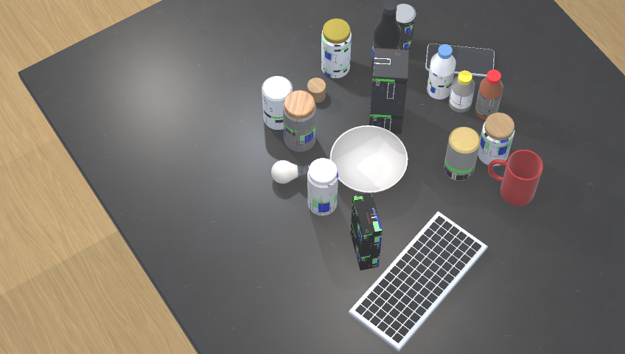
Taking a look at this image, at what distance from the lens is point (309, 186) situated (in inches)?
100.50

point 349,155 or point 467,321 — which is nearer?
point 467,321

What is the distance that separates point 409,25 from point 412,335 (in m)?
0.699

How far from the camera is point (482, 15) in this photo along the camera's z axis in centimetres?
289.7

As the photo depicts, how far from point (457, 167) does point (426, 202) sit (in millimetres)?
100

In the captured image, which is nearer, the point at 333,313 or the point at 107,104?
the point at 333,313

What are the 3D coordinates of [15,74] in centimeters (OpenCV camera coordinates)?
(-87.9, -30.5, 366.7)

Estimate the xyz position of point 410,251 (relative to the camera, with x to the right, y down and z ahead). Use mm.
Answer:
(204, 154, 2571)

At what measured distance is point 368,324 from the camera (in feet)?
8.176

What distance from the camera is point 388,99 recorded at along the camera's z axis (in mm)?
2617

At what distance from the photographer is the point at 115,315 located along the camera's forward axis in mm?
3280

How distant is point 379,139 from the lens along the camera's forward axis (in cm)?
270.0

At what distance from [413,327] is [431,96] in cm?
56.9

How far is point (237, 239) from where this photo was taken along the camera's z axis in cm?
260.3

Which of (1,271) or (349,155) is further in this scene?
(1,271)

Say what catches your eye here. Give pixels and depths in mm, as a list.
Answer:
- box (365,231): 2428 mm
- jar (496,138): 2594 mm

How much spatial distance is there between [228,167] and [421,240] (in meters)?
0.449

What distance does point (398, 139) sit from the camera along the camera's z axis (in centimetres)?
267.2
